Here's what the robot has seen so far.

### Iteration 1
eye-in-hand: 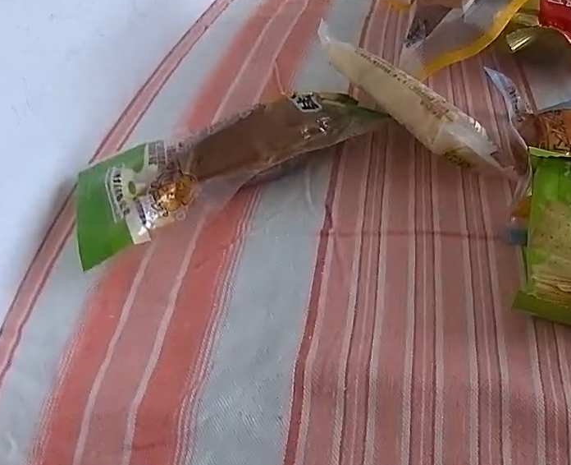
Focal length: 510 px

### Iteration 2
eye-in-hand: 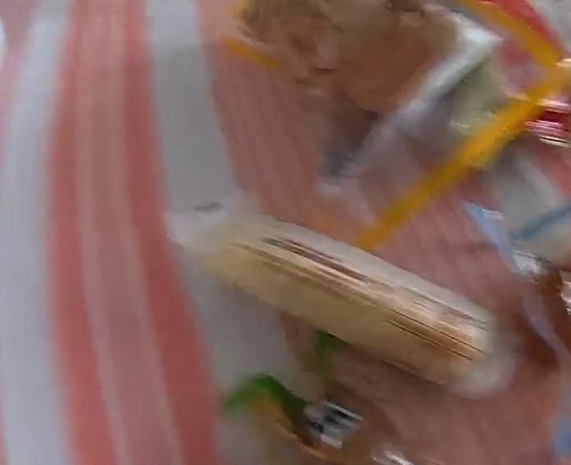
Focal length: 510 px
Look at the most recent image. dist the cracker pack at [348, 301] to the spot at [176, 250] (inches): 2.8
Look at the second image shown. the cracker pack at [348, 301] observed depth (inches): 5.2
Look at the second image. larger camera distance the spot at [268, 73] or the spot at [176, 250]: spot at [268, 73]
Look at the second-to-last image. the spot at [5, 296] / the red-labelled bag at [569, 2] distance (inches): 10.5
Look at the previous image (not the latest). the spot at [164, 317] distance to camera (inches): 6.1
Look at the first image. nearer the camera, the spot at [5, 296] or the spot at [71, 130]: spot at [5, 296]
